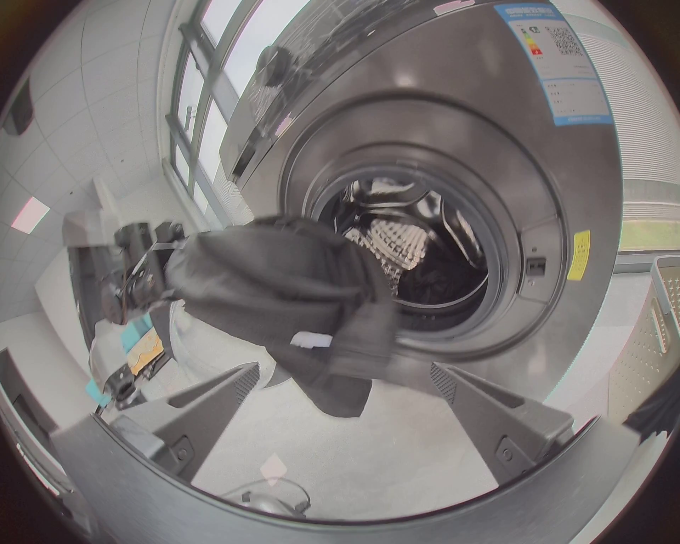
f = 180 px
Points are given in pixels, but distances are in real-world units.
distance between the spot at 312,174 and the spot at 383,240 ... 0.420 meters
farther of the spot at 379,423 and the spot at 312,174 ... the spot at 379,423
real distance the spot at 379,423 to the spot at 238,380 ... 0.583 meters
camera-to-spot at 440,262 distance ... 0.413 meters
depth at the spot at 238,380 ... 0.073 meters
depth to the spot at 383,240 ... 0.620 meters
depth reading for the spot at 287,177 ... 0.269 meters
